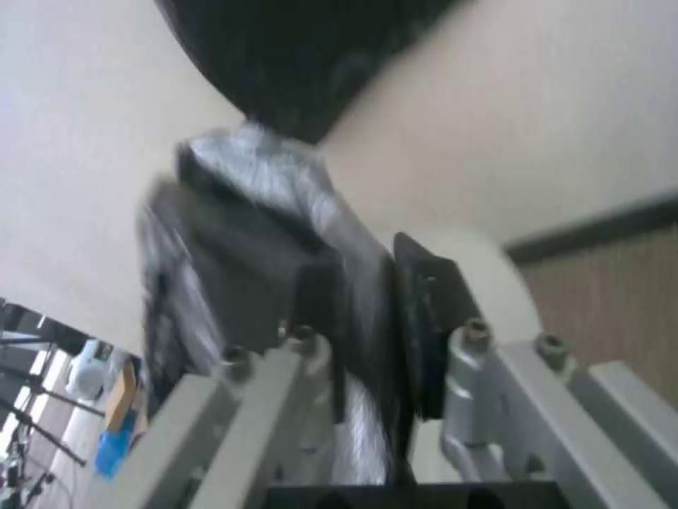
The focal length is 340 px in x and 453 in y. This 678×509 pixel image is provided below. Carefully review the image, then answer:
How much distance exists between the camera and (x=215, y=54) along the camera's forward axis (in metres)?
0.386

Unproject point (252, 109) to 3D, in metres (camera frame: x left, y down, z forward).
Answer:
(0.111, -0.136, 0.430)

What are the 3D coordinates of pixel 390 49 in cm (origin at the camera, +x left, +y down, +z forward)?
(-5.5, -17.0, 37.9)

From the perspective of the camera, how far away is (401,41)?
1.233 ft

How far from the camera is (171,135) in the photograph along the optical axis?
55.1 cm

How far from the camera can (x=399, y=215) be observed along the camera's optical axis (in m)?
0.598

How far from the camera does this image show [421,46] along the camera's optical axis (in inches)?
15.41

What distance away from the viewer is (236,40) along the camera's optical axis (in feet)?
1.231

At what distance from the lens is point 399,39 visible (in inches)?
14.64

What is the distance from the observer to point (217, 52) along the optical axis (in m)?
0.385

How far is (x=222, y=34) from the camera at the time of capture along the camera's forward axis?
1.222 feet
